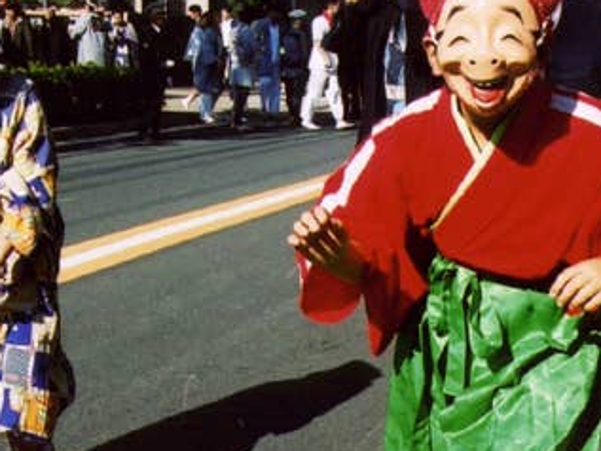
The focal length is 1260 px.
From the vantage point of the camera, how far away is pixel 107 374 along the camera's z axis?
17.5 feet

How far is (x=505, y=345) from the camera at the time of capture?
275 centimetres

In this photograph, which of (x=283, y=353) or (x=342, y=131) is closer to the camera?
(x=283, y=353)

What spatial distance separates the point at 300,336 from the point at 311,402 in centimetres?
106

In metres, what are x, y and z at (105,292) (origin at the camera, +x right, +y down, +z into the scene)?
(-1.05, 0.36, 6.86)

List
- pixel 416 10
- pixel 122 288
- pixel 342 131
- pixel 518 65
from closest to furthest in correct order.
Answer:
pixel 518 65
pixel 416 10
pixel 122 288
pixel 342 131

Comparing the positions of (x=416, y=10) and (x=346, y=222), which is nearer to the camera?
(x=346, y=222)

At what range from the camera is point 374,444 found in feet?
14.9

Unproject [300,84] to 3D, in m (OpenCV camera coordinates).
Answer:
(0.00, -2.38, 21.27)

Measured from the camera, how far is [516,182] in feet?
8.79

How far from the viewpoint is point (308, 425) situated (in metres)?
4.73

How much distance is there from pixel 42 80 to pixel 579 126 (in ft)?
48.6

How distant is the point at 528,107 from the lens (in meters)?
2.72

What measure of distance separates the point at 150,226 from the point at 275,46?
11843 mm

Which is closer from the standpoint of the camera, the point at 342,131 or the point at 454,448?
the point at 454,448

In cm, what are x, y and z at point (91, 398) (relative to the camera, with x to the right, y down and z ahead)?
(-81, 67, 500)

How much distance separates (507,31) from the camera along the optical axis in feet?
8.71

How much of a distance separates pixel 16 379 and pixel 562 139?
1716 mm

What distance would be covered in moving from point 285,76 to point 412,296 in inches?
724

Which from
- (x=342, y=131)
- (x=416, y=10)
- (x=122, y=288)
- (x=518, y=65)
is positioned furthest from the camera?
(x=342, y=131)

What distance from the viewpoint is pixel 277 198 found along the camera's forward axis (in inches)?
416

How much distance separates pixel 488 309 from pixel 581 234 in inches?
10.2

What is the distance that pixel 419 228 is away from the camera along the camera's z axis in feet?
9.23
